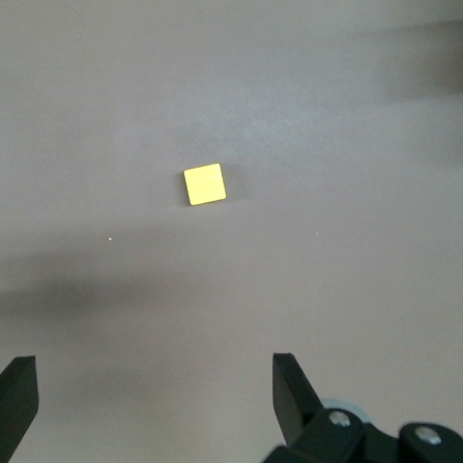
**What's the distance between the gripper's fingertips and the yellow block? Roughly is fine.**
408 mm

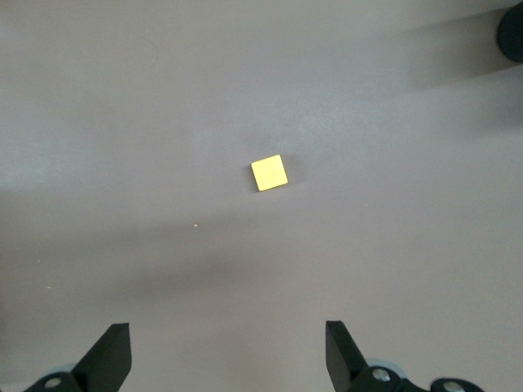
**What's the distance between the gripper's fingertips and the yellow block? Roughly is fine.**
414 mm

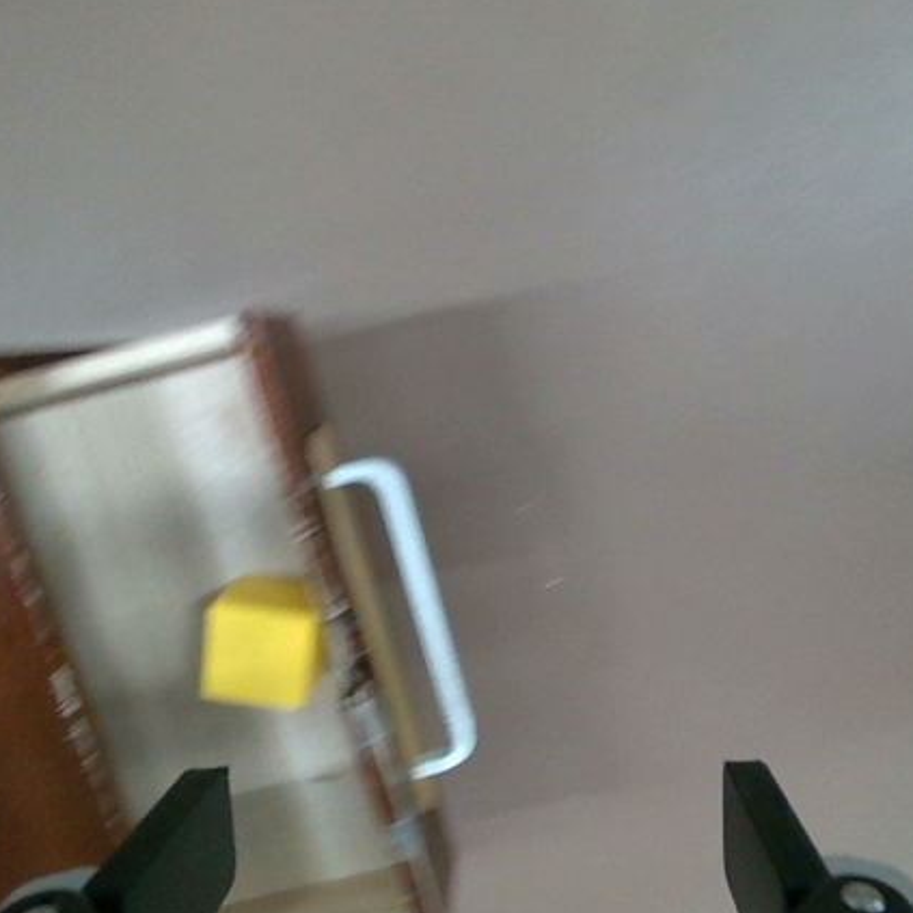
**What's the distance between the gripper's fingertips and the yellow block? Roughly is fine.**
270 mm

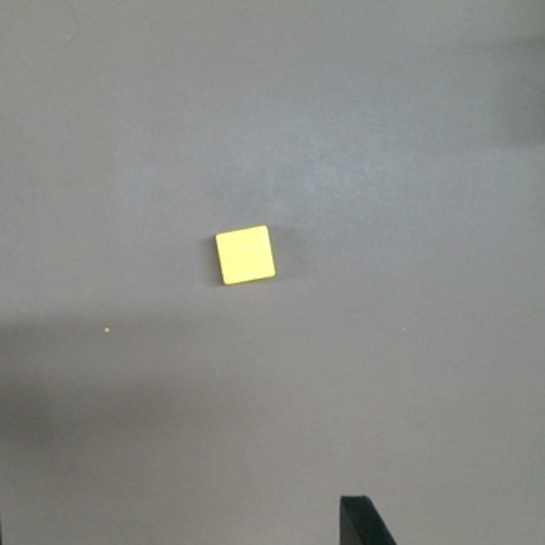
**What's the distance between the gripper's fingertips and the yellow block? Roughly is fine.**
410 mm

